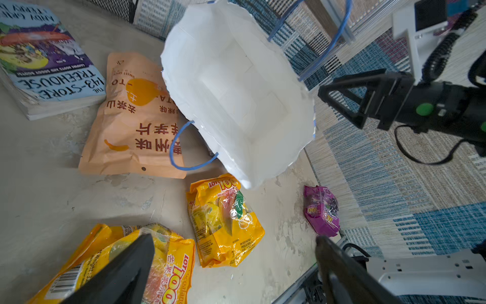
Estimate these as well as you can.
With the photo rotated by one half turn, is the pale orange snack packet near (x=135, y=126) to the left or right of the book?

left

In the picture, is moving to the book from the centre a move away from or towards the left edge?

towards

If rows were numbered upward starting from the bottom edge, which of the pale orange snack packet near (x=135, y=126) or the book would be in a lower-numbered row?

the pale orange snack packet

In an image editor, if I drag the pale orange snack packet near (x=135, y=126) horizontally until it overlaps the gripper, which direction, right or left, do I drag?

right

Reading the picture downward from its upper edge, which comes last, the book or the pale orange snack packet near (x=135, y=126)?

the pale orange snack packet

